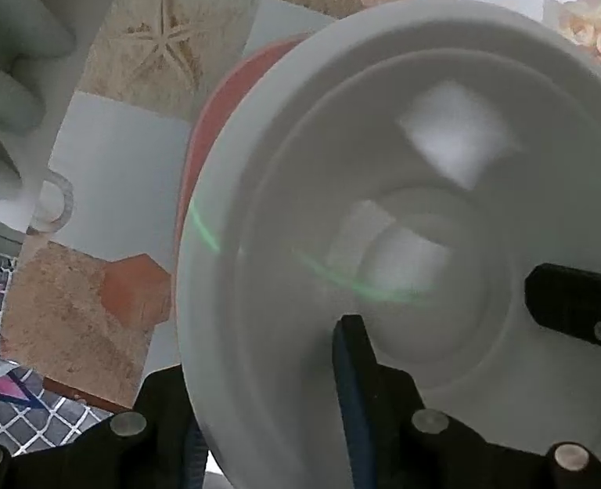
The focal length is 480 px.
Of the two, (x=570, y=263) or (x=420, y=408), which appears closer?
(x=420, y=408)

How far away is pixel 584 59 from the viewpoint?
0.098 metres

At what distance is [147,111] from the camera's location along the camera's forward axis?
17.7 cm

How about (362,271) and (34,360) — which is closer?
(362,271)

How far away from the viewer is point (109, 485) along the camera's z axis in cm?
6.2

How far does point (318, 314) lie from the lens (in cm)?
12.4

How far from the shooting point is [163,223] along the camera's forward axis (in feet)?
0.591

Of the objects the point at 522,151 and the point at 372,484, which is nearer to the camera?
the point at 372,484

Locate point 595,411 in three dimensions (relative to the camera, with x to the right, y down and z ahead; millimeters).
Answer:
(81, 47, 108)

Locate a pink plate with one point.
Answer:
(205,137)

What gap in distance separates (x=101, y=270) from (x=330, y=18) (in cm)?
13.9

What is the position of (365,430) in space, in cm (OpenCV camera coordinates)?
(1.2, 3.3, 8.1)

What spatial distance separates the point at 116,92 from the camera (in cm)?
17.6

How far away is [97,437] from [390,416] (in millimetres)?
51

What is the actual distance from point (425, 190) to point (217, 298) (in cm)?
7.1

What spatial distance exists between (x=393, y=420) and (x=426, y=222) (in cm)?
6.6

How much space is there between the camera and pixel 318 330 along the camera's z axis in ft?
0.405

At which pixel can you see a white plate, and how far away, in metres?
(430, 257), 0.134 metres

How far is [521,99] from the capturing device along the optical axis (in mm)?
109
